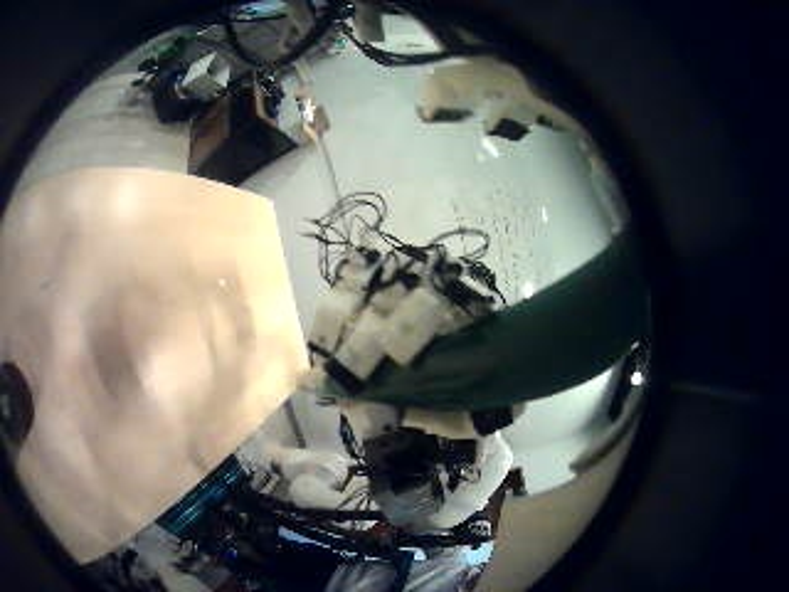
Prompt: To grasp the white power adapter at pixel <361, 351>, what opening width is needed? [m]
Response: 0.017 meters

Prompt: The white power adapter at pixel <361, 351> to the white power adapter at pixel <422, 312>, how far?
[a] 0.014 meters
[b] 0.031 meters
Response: [b]

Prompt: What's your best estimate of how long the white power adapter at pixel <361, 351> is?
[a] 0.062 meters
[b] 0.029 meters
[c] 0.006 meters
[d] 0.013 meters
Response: [b]

